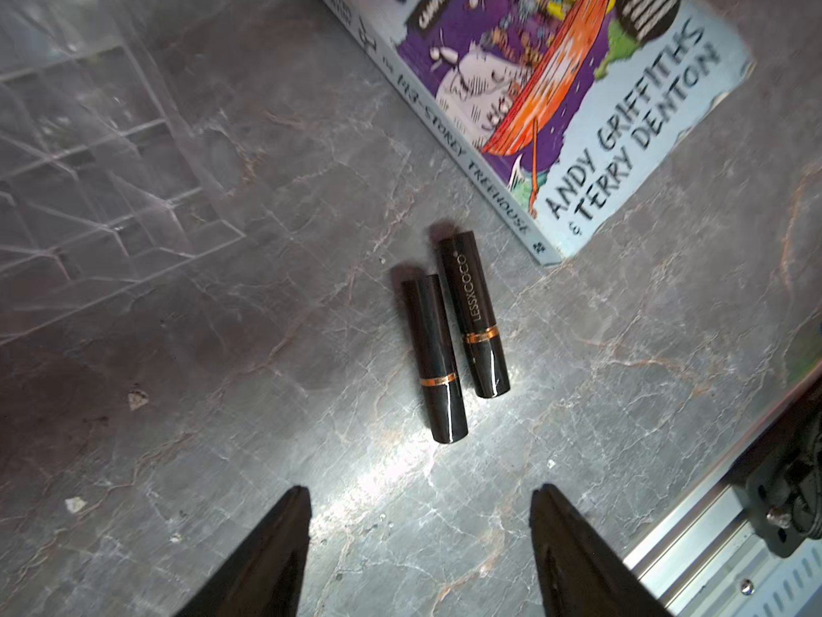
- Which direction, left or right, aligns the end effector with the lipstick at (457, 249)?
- It's right for the lipstick at (457, 249).
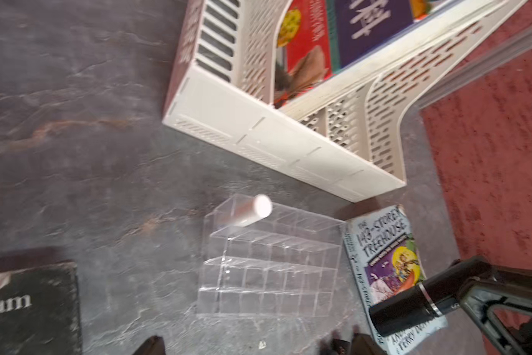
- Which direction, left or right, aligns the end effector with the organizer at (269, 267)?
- It's right for the organizer at (269, 267).
